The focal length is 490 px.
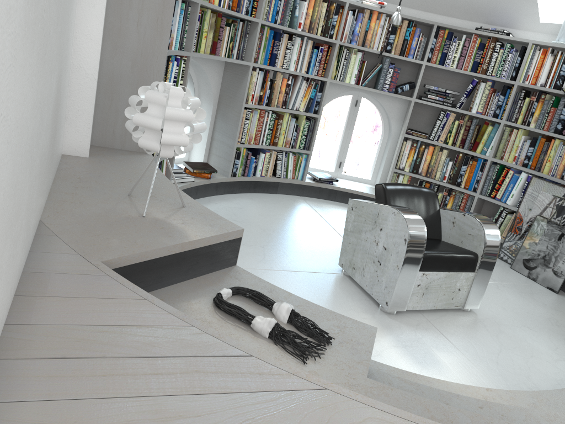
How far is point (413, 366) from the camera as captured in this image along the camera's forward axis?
8.68 ft

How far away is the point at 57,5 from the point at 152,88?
19.6 inches

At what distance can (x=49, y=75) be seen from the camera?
1.51 metres

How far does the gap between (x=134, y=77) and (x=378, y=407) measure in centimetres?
225

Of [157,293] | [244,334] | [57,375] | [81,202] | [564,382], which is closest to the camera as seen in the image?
[57,375]

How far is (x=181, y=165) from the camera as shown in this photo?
4.81m

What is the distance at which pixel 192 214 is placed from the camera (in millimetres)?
2115

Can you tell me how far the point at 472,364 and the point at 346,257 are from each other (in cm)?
111

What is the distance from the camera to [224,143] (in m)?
4.76

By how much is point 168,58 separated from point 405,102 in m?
3.07

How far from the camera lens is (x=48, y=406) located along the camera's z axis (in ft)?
3.12

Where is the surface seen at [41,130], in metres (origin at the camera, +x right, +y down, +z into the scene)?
(-0.72, -0.20, 1.46)

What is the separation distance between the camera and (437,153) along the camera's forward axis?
17.0 feet

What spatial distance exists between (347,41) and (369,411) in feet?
14.3

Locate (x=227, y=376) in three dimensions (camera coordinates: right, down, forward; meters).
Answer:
(-0.13, 0.42, 1.15)

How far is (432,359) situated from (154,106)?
2035mm

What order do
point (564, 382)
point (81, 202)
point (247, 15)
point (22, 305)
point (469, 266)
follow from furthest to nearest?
point (247, 15)
point (469, 266)
point (564, 382)
point (81, 202)
point (22, 305)

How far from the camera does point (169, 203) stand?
2184mm

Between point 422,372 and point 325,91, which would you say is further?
point 325,91

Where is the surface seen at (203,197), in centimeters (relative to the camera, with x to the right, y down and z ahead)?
(-74, 0, 457)

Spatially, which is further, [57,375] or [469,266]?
[469,266]

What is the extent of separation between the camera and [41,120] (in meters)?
1.42

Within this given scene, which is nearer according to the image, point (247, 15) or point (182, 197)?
point (182, 197)
